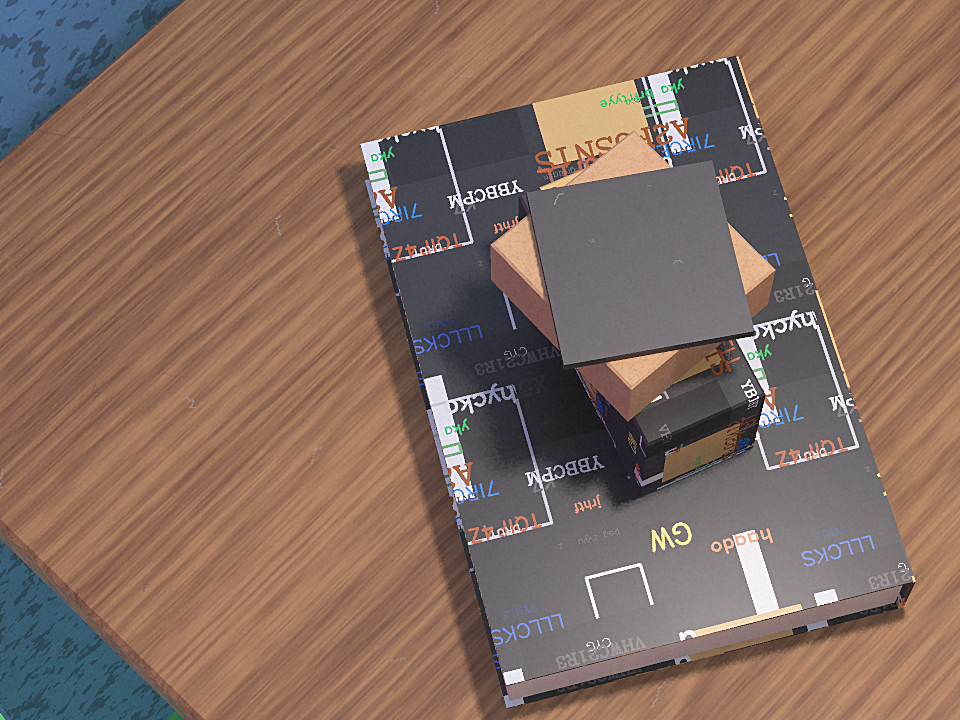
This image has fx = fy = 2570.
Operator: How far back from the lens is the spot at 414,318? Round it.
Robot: roughly 33 inches
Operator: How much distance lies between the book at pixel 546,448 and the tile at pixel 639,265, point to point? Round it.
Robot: roughly 3 inches
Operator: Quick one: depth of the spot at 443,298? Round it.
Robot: roughly 33 inches
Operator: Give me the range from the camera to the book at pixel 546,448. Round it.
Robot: roughly 33 inches
